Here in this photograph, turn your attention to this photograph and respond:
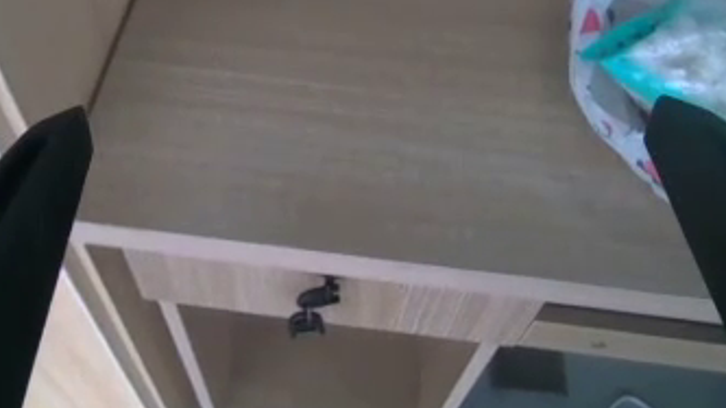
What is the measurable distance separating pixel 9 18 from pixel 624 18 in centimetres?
42.9

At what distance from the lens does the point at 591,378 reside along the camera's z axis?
3.779 feet

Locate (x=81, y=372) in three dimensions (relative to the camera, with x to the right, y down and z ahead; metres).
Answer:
(-0.278, 0.167, 0.696)

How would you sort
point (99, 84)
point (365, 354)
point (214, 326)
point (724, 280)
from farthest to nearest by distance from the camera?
point (365, 354), point (214, 326), point (99, 84), point (724, 280)

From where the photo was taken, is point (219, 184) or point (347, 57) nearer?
point (219, 184)

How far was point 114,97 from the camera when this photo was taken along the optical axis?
482 millimetres

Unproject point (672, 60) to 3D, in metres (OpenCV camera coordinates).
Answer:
(0.195, -0.091, 0.468)

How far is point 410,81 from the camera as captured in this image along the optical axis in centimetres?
50.8

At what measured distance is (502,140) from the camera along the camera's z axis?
489 millimetres

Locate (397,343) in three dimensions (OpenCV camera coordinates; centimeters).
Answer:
(4.5, 19.2, 100.5)

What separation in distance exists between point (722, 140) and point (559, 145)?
384mm

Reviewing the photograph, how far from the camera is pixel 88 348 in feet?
2.094

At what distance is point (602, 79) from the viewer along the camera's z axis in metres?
0.464

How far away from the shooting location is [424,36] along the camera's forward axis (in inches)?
20.91

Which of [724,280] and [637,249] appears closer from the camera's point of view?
[724,280]

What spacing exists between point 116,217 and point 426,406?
23.06 inches

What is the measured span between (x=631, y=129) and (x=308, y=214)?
207 millimetres

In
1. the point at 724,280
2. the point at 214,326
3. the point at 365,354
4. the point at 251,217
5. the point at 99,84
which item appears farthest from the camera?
the point at 365,354

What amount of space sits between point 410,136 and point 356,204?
66 millimetres

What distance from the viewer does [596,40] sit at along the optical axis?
1.569ft

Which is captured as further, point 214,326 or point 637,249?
point 214,326

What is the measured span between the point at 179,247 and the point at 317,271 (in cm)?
8.7

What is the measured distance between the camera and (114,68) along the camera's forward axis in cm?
49.5
